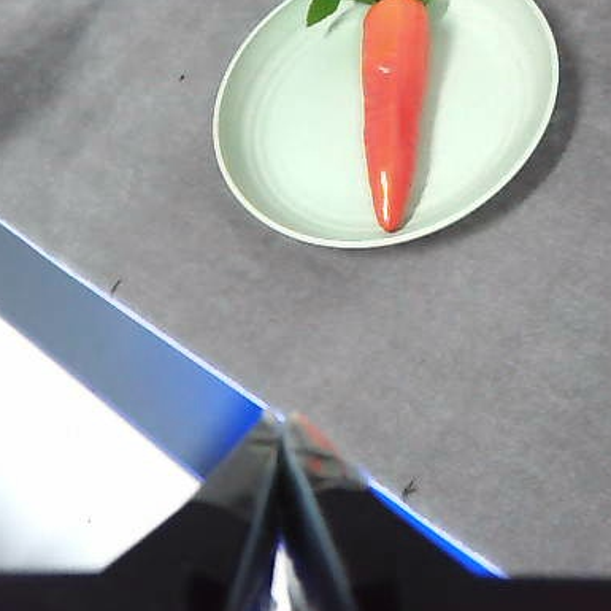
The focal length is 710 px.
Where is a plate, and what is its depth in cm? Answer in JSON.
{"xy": [289, 96], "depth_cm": 46.0}
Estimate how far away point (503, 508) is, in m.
0.328
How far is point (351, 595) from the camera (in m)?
0.075
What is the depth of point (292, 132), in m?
0.448
